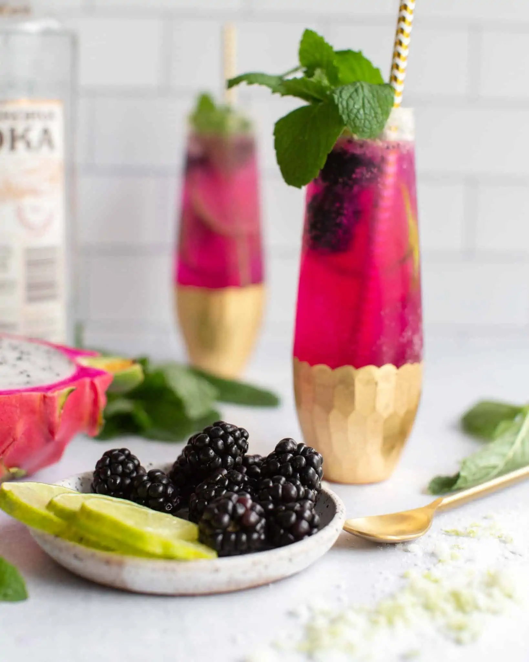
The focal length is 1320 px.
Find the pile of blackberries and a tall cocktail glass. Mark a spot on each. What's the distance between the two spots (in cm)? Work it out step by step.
Pile of blackberries: at (225, 488), depth ≈ 46.3 cm
Tall cocktail glass: at (359, 306), depth ≈ 52.9 cm
Offset across the image ≈ 8.3 cm
Depth offset = 52.9 - 46.3 = 6.6 cm
Straight-line distance = √(offset across the image² + depth offset²) = √(8.3² + 6.6²) = 10.6 cm
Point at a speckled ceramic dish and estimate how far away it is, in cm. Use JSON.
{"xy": [195, 570], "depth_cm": 43.1}
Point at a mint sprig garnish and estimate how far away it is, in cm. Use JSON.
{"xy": [328, 105], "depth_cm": 51.1}
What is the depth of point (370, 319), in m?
0.531
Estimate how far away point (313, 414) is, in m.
0.552
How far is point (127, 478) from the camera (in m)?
0.480
